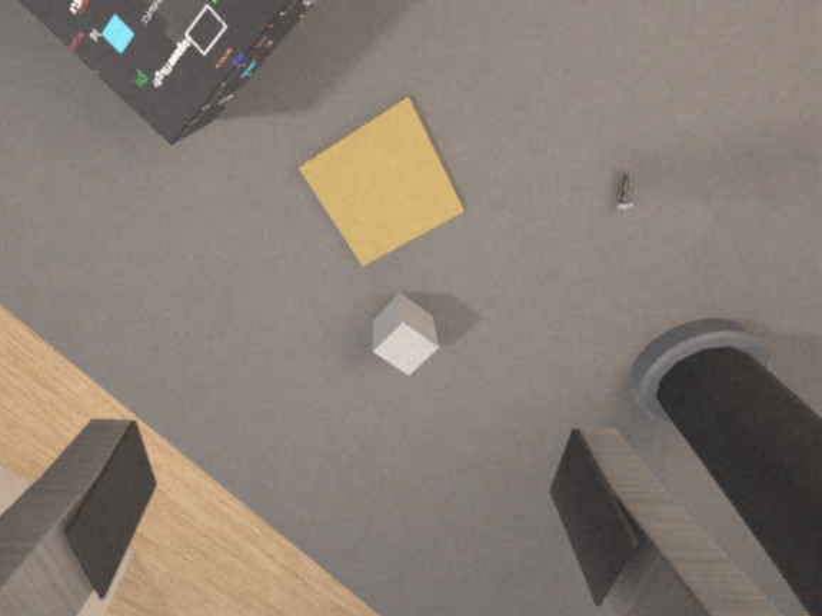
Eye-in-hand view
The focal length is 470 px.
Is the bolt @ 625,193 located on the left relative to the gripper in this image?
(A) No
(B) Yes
A
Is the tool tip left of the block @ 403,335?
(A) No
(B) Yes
B
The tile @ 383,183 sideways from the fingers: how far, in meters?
Right by 0.014 meters.
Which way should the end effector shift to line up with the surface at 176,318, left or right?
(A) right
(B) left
B
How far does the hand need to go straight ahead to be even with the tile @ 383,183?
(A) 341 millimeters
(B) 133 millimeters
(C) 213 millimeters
C
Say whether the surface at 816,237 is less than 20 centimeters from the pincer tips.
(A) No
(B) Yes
A
